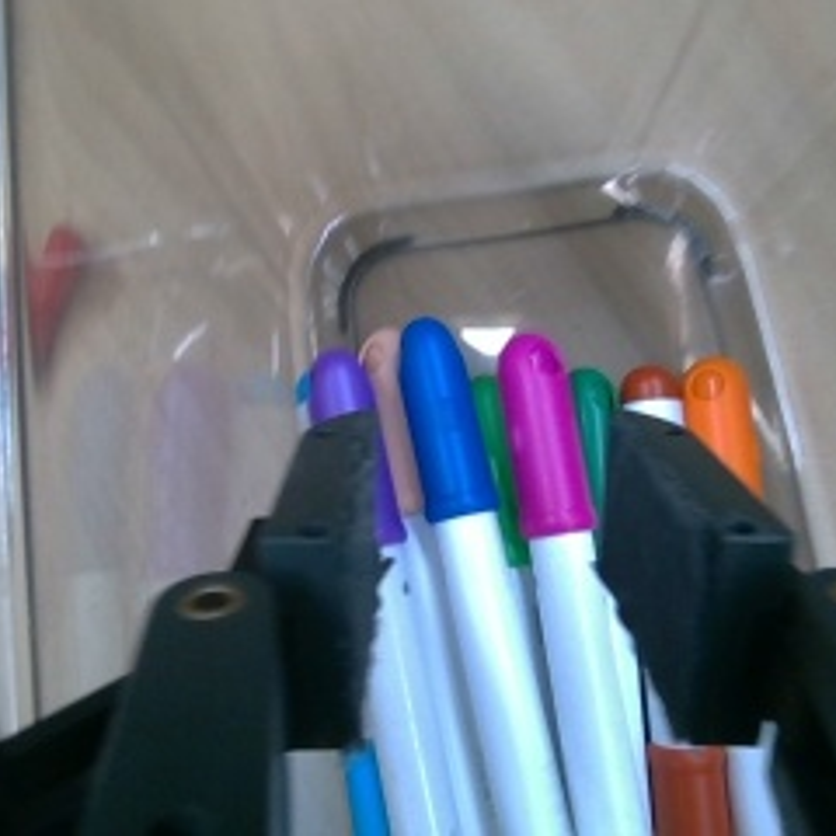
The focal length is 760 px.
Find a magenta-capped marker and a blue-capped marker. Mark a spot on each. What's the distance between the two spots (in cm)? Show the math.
Magenta-capped marker: at (545, 437), depth ≈ 17.2 cm
Blue-capped marker: at (527, 799), depth ≈ 15.9 cm
Offset across the image ≈ 7.6 cm
Depth offset = 17.2 - 15.9 = 1.3 cm
Total distance = sqrt(offset across the image^2 + depth offset^2) = sqrt(7.6^2 + 1.3^2) = 7.7 cm
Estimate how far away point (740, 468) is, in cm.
18.1
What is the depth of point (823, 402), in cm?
20.3
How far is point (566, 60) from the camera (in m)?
0.222
